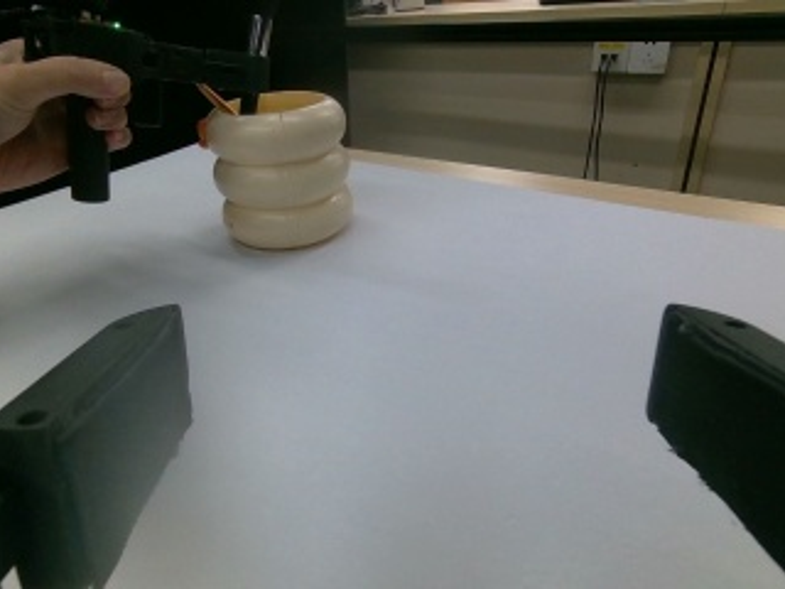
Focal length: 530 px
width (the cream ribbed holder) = 0.10 metres
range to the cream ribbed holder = 0.36 metres
